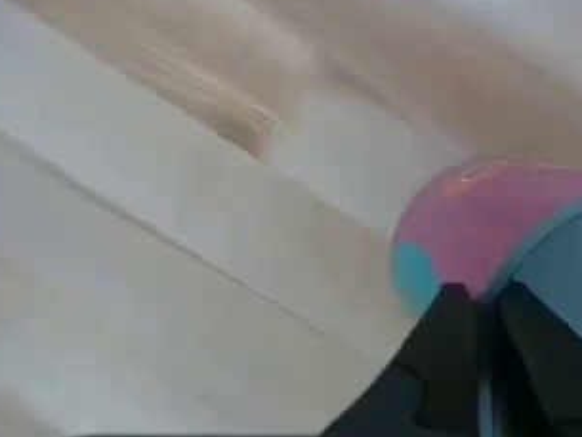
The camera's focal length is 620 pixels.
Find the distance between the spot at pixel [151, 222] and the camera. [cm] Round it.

I'd say 25 centimetres.

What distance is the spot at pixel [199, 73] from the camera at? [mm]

234 millimetres, roughly.

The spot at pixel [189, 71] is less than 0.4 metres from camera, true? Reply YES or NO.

YES

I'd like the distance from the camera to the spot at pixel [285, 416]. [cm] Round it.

26 centimetres, roughly.

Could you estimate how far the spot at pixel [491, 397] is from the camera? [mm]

Estimated at 83 millimetres.

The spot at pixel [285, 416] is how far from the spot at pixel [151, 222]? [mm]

About 95 millimetres.

